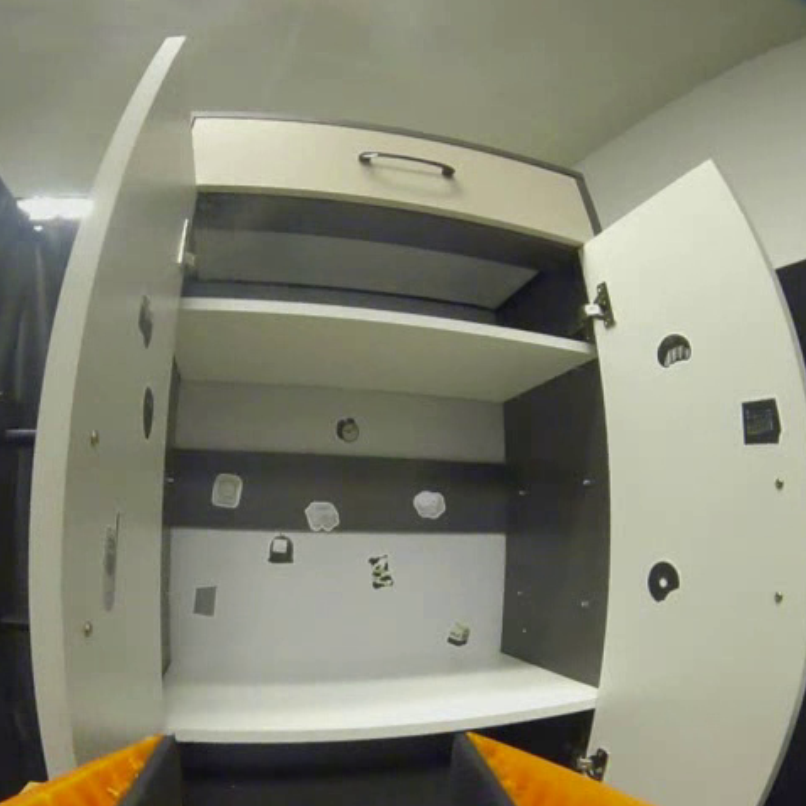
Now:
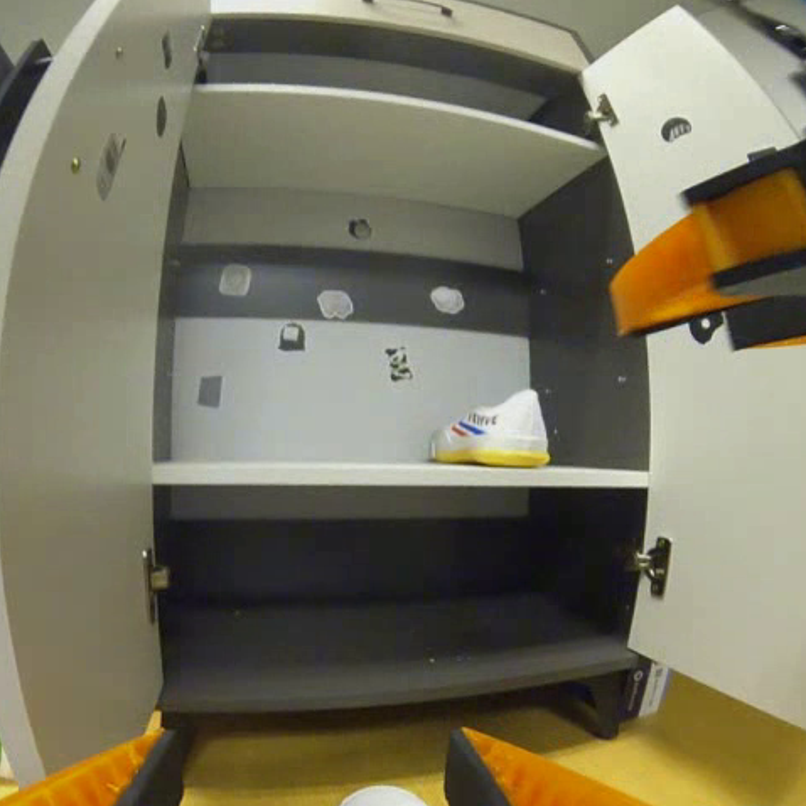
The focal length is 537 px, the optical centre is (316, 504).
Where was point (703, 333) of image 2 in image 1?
[660, 591]
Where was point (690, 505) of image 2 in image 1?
[630, 722]
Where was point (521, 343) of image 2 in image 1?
[499, 541]
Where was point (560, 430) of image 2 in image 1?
[528, 629]
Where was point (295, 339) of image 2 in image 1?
[284, 551]
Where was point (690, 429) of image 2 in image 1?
[640, 668]
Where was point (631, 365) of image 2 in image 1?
[594, 590]
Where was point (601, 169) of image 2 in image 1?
[590, 372]
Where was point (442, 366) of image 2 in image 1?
[422, 572]
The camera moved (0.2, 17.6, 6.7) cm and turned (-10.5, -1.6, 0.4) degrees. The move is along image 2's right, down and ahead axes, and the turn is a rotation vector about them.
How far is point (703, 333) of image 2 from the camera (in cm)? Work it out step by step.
Same point in image 1: (660, 591)
Lens distortion: too large to triangulate
Depth ~ 35.5 cm
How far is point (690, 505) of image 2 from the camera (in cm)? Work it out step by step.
Same point in image 1: (630, 722)
Lens distortion: too large to triangulate
Depth ~ 39.1 cm
